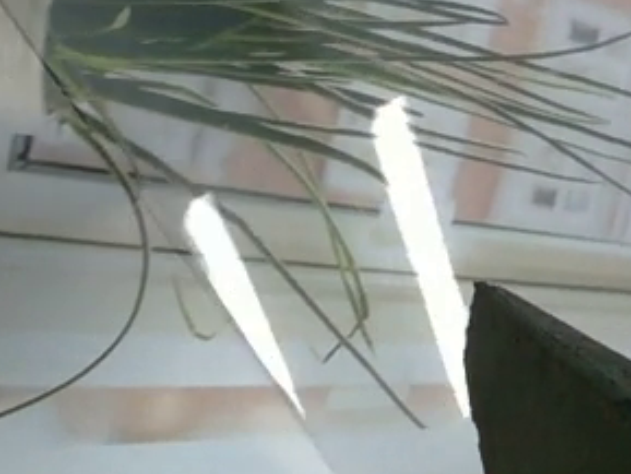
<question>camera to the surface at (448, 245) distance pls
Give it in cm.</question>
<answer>23.3 cm.</answer>
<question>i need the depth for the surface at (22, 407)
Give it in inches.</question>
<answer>6.7 in.</answer>
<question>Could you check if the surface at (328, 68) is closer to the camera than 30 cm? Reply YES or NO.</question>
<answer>YES.</answer>
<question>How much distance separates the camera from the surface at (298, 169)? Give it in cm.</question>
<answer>19.6 cm.</answer>
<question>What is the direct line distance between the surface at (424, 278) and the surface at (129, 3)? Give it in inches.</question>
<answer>4.1 in.</answer>
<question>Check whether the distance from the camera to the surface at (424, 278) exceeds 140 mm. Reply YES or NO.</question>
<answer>YES.</answer>
